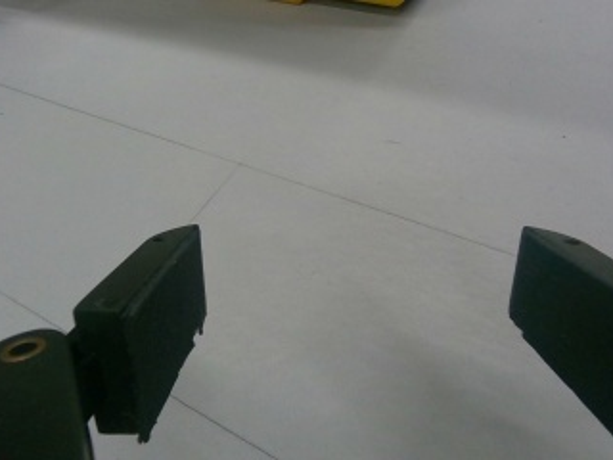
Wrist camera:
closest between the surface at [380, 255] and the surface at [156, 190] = the surface at [380, 255]
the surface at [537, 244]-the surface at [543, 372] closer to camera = the surface at [537, 244]
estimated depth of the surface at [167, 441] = 12.2cm
